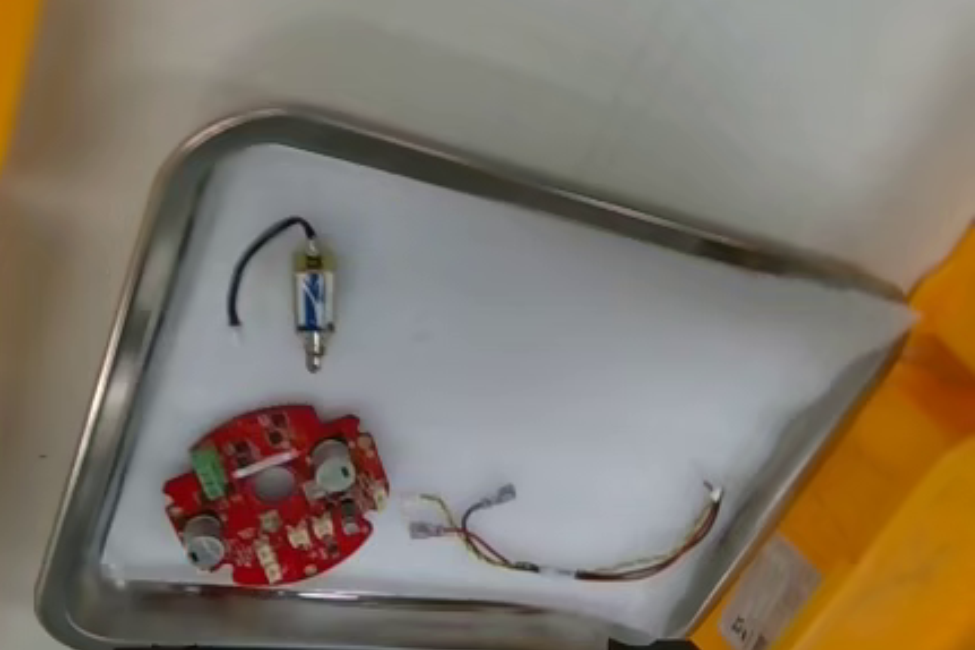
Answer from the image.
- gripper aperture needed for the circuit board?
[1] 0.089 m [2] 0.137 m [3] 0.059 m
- [1] 0.089 m
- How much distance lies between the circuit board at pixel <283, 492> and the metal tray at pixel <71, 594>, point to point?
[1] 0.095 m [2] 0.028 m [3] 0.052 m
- [1] 0.095 m
